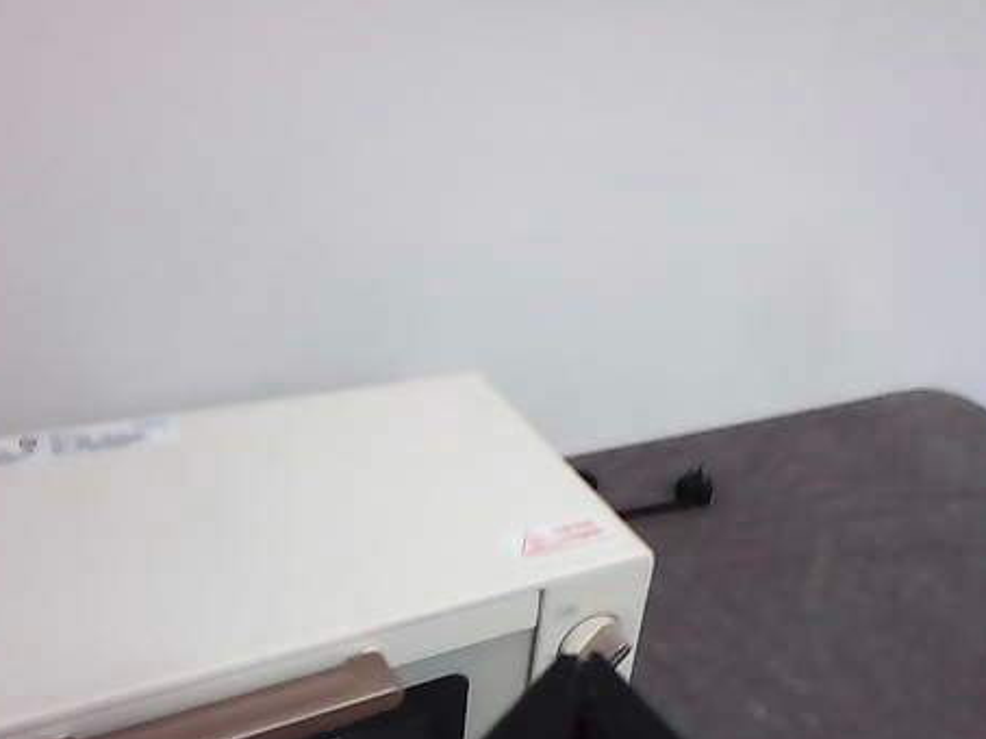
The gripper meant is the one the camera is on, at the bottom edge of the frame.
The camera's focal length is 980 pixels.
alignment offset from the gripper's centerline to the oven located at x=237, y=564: Left: 15cm and down: 12cm
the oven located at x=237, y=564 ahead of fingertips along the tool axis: 30cm
